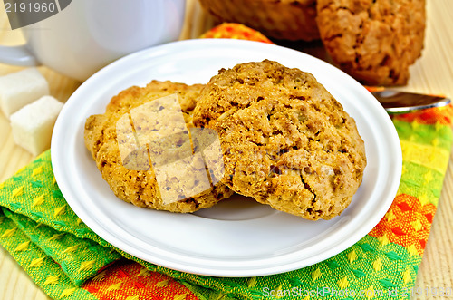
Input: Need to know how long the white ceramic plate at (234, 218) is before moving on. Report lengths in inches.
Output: 5.6 inches
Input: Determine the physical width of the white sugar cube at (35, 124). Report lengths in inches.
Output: 0.8 inches
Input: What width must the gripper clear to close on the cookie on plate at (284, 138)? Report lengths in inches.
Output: 2.9 inches
